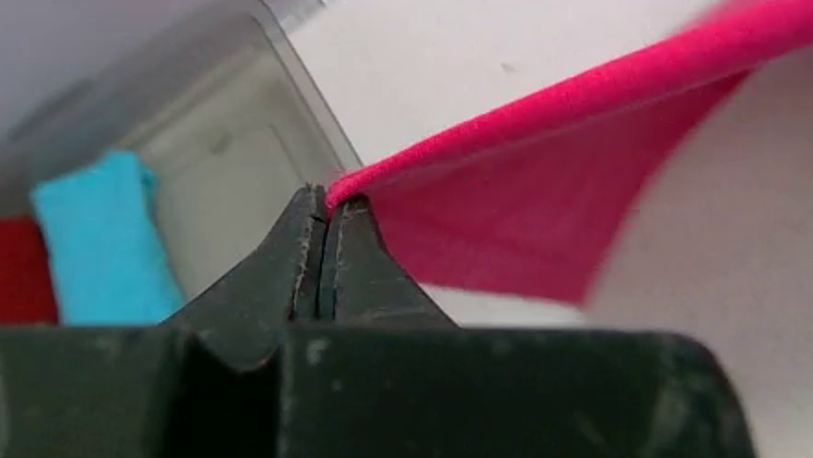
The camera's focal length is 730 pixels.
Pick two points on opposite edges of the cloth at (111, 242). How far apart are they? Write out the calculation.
Real size ~ 9.8 cm
Endpoints: (50, 257), (157, 232)
Size in the image = sqrt((157 - 50)**2 + (257 - 232)**2) = 110 px
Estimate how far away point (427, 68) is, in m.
0.624
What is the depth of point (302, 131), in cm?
63.7
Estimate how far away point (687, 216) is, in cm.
50.9
